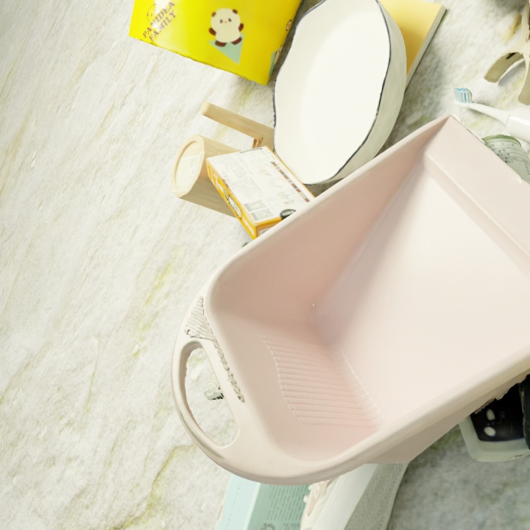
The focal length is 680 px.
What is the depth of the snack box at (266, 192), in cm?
72.0
